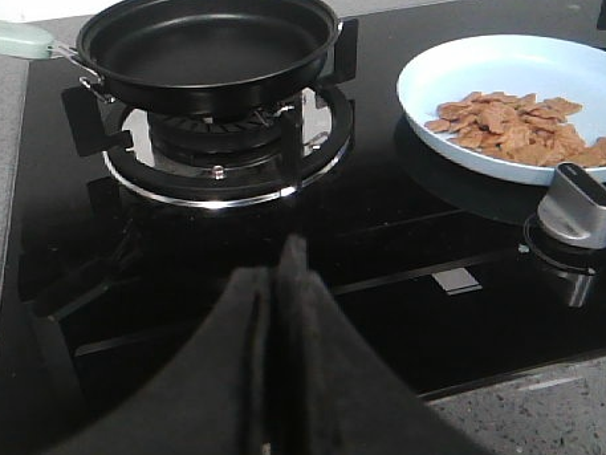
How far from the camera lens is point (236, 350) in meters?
0.089

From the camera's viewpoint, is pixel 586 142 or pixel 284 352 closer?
pixel 284 352

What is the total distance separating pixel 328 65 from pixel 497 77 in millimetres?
134

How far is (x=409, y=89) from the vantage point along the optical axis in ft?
1.554

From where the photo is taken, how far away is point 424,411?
0.077m

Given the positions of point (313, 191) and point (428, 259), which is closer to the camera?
point (428, 259)

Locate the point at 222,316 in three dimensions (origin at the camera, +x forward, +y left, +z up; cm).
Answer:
(10.1, 1.2, -1.4)

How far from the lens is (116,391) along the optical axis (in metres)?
0.308

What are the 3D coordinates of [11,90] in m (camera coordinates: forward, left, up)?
(0.534, 0.245, 0.115)

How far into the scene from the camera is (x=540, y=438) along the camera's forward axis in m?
0.292

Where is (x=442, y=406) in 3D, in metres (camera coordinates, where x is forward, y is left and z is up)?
(0.303, -0.062, -0.079)

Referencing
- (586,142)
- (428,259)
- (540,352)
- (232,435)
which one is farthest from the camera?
(586,142)

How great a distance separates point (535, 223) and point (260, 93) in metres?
0.174

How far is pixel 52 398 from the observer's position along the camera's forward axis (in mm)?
306

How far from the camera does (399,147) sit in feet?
1.477

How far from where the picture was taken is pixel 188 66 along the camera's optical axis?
42.1 cm

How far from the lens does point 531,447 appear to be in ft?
0.945

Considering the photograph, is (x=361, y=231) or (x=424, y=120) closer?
(x=361, y=231)

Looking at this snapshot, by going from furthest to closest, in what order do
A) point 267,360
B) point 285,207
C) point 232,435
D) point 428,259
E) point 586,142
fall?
point 586,142 → point 285,207 → point 428,259 → point 267,360 → point 232,435

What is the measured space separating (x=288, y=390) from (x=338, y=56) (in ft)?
1.358

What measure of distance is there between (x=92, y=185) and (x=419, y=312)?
0.749 ft

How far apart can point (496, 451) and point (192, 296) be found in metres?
0.163

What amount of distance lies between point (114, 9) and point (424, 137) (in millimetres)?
228
